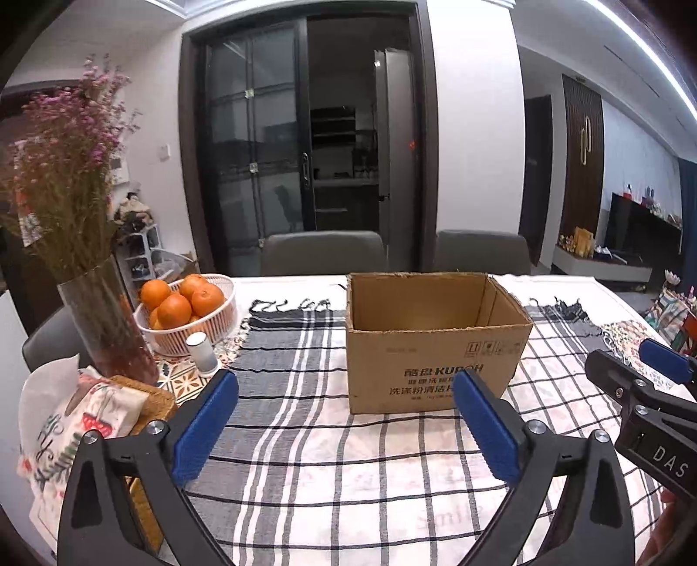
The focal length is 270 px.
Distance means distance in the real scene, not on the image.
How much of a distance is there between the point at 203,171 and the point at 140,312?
4.548 feet

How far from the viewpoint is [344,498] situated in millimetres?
242

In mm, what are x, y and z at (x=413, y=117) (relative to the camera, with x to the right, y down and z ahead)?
(428, -1121, 1372)

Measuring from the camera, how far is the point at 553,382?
351 mm

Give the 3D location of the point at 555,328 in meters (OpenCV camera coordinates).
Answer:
(0.490, 0.075, 0.482)

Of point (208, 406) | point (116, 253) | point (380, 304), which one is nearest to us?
point (208, 406)

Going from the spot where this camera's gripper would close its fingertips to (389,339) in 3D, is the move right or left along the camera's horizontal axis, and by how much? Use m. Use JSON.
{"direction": "right", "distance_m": 0.048}

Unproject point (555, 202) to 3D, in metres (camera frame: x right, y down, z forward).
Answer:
(2.273, -1.017, 2.102)

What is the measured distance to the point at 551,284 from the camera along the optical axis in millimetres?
675

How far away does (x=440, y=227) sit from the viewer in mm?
1486

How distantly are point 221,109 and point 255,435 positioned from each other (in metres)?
1.788

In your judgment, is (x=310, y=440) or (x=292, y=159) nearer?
(x=310, y=440)

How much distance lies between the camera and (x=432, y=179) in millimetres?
1353

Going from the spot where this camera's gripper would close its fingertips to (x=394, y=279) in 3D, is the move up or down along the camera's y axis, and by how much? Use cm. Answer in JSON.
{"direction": "up", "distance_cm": 6.0}

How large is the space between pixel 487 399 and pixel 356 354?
0.217 m

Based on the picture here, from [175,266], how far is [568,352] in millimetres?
1943

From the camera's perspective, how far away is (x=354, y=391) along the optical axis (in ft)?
1.068

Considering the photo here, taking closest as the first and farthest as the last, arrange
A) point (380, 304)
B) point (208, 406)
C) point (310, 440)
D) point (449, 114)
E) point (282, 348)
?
point (208, 406), point (310, 440), point (380, 304), point (282, 348), point (449, 114)

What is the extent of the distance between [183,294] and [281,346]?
0.235m

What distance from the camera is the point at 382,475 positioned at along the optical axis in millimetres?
266

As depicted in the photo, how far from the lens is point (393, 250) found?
1.824 m

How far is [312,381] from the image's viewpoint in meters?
0.413

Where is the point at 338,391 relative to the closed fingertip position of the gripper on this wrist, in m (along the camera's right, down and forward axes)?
(-0.010, 0.111, 0.264)

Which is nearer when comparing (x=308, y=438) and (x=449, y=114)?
(x=308, y=438)

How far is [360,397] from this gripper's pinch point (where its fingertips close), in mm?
223

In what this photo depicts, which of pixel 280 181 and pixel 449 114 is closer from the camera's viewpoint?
pixel 449 114

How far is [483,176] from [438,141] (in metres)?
0.342
